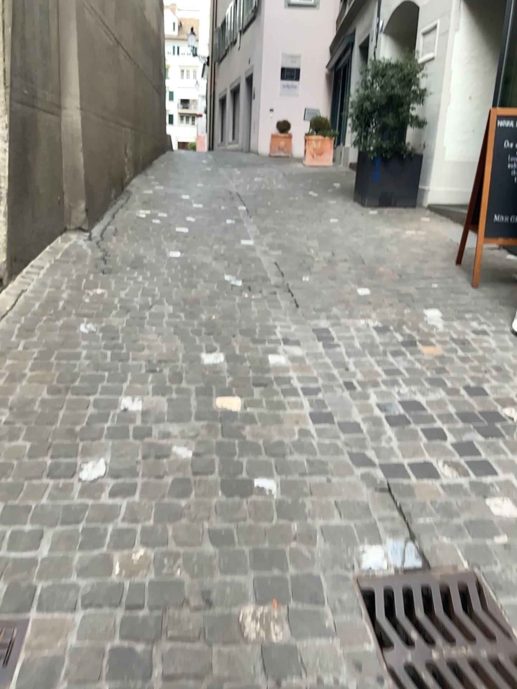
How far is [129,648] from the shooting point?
4.60ft

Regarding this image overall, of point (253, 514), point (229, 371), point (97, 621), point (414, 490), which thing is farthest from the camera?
point (229, 371)

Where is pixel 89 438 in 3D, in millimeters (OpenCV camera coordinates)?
(-631, 381, 2170)

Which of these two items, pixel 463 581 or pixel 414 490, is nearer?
pixel 463 581

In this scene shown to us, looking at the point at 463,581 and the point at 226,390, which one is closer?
the point at 463,581

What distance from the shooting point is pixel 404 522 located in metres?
1.92

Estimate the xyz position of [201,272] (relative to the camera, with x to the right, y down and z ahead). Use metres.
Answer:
(-0.40, -0.47, 4.18)

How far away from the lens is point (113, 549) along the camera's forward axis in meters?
1.68

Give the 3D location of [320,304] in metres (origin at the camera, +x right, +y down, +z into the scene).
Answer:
(0.41, -0.21, 3.74)

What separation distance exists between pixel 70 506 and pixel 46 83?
3.37 meters

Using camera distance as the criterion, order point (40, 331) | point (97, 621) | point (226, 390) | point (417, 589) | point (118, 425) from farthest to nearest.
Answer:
point (40, 331)
point (226, 390)
point (118, 425)
point (417, 589)
point (97, 621)

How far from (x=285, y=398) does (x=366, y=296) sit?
1558 millimetres

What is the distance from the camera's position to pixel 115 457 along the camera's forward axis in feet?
6.83

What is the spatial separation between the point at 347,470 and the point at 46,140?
3.33 meters

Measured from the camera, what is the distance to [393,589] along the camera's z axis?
1.66 metres

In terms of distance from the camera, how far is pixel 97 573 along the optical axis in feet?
5.26

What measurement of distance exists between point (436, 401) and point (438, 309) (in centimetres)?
120

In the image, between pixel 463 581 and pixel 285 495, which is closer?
pixel 463 581

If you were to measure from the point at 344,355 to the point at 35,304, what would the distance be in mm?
1759

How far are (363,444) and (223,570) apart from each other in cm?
87

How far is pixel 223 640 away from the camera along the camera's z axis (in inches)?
56.8

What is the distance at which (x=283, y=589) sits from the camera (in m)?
1.61

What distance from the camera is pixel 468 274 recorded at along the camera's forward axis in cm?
429
